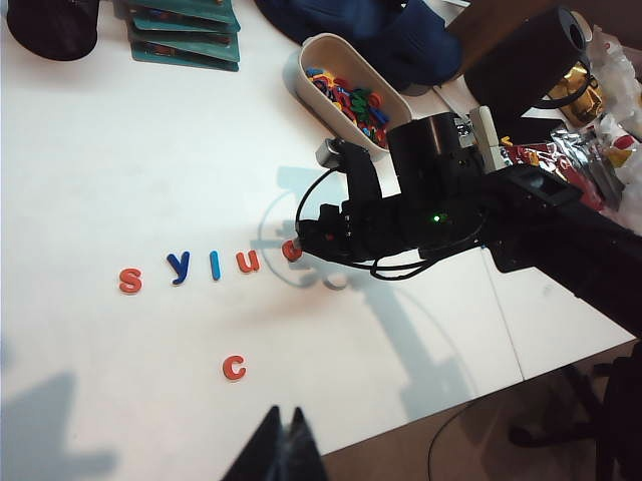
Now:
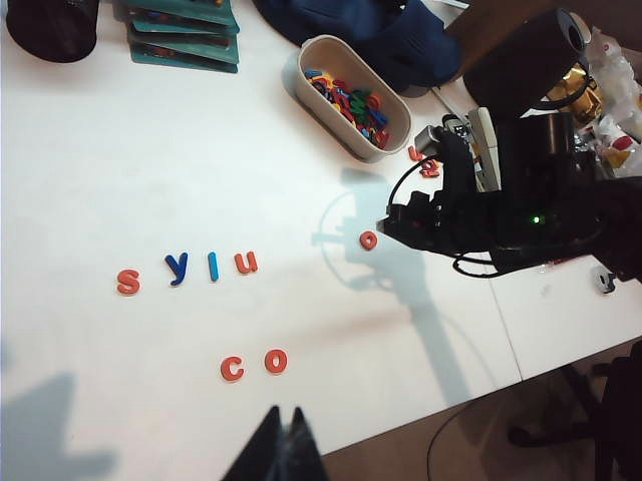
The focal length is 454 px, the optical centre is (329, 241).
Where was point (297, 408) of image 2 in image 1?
[297, 408]
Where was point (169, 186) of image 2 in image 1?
[170, 185]
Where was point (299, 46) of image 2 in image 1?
[300, 44]
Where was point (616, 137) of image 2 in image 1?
[617, 136]
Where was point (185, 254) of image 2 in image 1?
[186, 252]
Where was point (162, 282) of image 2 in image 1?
[163, 280]
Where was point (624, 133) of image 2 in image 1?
[625, 132]
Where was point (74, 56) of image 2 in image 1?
[75, 54]
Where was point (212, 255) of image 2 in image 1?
[213, 253]
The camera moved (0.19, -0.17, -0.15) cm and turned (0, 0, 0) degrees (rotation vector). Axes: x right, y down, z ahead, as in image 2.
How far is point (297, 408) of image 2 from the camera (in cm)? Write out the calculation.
Match in image 1: (297, 408)
Lens distortion: small
With the camera's turn undone = (297, 408) rotated by (0, 0, 0) degrees = (297, 408)
Disparity in x = 297 - 297 = 0 px, too small to triangulate
Depth by eye ≈ 49.3 cm
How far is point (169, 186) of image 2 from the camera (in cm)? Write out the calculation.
Match in image 1: (170, 185)
Lens distortion: small
With the camera's turn undone = (170, 185) rotated by (0, 0, 0) degrees = (170, 185)
Disparity in x = 170 - 169 = 1 px, too small to triangulate
Depth by eye ≈ 50.5 cm
